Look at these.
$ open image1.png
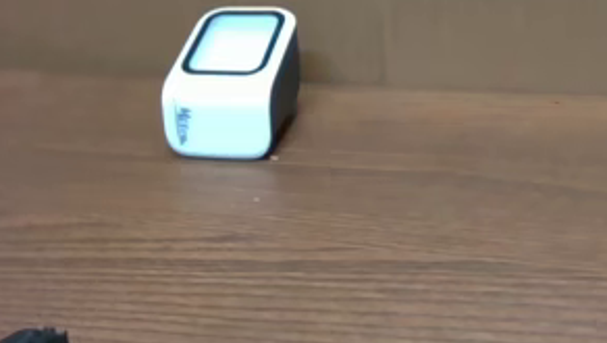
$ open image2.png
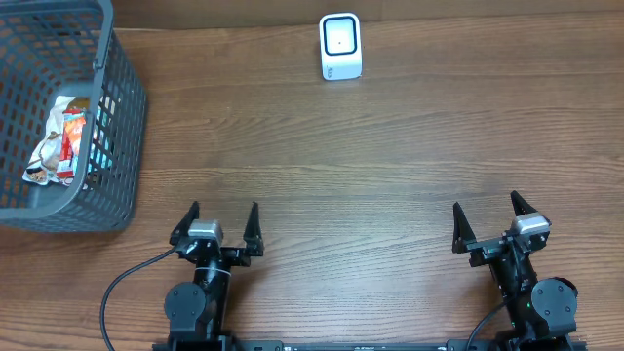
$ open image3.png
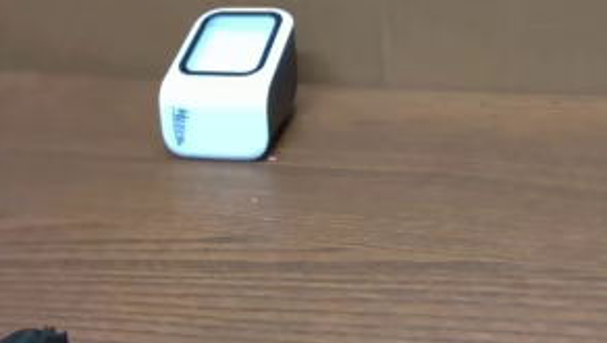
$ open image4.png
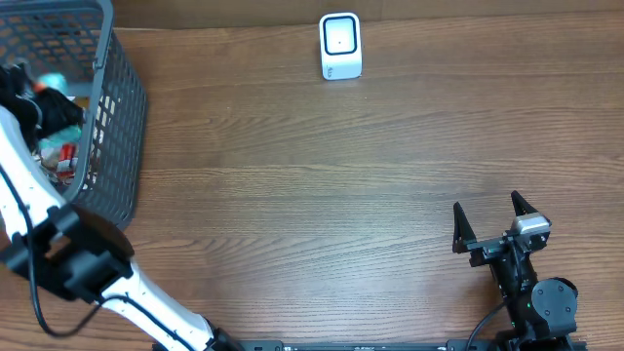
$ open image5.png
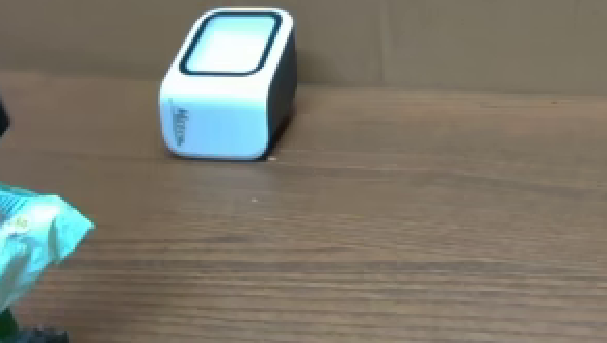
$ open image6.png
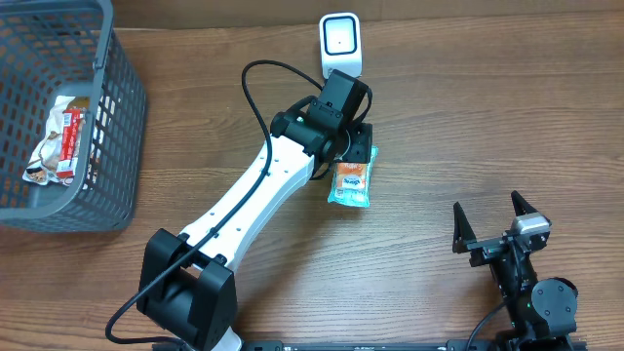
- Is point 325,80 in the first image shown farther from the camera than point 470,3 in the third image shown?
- Yes.
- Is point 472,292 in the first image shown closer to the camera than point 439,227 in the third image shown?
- Yes.
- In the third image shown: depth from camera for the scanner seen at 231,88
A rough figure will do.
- 52 cm.
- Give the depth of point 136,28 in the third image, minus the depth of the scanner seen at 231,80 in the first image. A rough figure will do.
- 19 cm.
